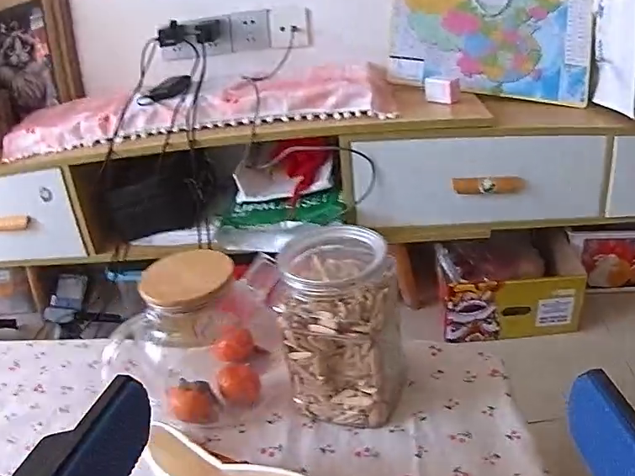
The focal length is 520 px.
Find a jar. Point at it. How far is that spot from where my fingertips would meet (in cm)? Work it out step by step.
Where the fingertips would meet: at (358, 371), depth ≈ 13.1 cm
Jar: at (339, 277), depth ≈ 37.2 cm
Forward = object depth − fingertip depth = 37.2 − 13.1 = 24.1 cm
Right of the fingertips ≈ -1.4 cm
Down from the fingertips ≈ -0.5 cm
Straight-line distance = √(forward² + right² + down²) = √(24.1² + (-1.4)² + (-0.5)²) = 24.1 cm
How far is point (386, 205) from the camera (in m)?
0.933
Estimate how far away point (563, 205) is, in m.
0.930
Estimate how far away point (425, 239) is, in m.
0.966
